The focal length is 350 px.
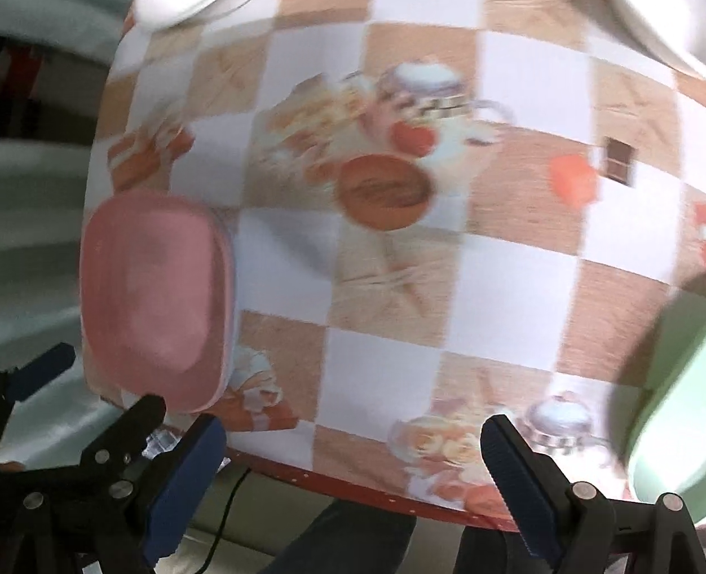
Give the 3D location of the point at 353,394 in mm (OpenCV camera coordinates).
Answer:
(1, 86, 270)

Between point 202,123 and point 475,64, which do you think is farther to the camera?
point 202,123

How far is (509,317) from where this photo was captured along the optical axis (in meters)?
0.225

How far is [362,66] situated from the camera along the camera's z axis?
233 millimetres

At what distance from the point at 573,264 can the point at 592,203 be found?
47mm

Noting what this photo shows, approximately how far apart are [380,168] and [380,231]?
4.6cm

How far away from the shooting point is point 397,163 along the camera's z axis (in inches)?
9.33

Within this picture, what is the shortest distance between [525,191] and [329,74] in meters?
0.176

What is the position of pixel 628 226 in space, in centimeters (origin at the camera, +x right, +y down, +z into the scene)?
(19.7, -4.9, 18.7)

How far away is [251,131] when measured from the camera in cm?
27.0

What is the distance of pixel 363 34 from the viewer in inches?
9.03

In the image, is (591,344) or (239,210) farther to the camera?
(239,210)

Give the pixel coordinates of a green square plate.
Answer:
(704, 404)

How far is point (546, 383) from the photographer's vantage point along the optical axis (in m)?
0.220

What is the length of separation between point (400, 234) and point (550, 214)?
109 mm

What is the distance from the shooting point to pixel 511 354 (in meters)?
0.227

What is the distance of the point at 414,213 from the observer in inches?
9.37
